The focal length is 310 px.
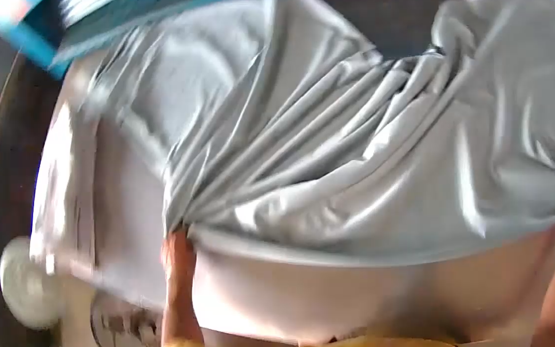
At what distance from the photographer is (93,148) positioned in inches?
33.88

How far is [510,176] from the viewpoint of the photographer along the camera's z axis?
1.419ft

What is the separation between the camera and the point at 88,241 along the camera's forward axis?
0.830 metres

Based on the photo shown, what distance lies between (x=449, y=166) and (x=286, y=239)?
1.076ft

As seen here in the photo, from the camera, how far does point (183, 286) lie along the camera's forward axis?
527mm

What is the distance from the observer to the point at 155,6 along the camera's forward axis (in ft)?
3.034

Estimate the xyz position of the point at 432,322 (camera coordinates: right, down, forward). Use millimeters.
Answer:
(273, 298, 482)

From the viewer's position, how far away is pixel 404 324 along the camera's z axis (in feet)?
1.693

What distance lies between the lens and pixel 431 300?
0.457m

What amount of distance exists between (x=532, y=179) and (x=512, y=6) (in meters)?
0.442

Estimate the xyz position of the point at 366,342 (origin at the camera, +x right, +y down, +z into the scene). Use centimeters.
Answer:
(8.8, 19.6, 30.2)

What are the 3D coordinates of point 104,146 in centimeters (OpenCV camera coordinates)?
(-54.6, -6.5, 83.9)

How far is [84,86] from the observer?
0.938 m

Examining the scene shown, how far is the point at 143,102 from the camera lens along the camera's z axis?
0.813 meters
